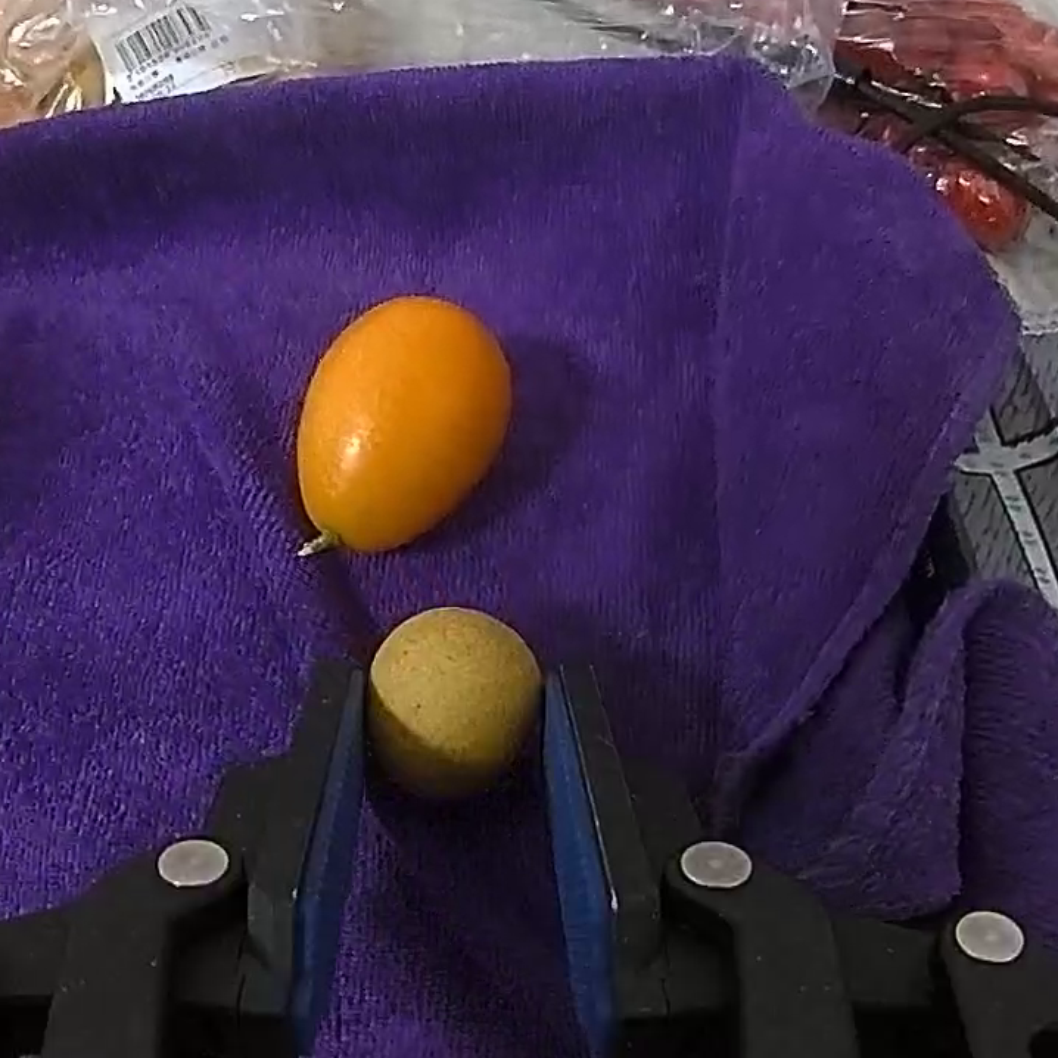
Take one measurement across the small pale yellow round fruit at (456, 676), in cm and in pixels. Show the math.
Actual size ≈ 2.5 cm
Endpoints: (456, 607), (456, 797)
Apparent size = 797 − 607 = 190 px
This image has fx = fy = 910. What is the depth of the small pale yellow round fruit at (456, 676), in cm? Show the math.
Distance = focal length × actual size / apparent size = 910 × 2.5 / 190 = 12.0 cm
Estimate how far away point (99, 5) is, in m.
0.201
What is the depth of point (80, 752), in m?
0.132
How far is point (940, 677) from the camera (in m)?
0.098
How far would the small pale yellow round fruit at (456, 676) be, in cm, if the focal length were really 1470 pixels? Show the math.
Distance = focal length × actual size / apparent size = 1470 × 2.5 / 190 = 19.3 cm
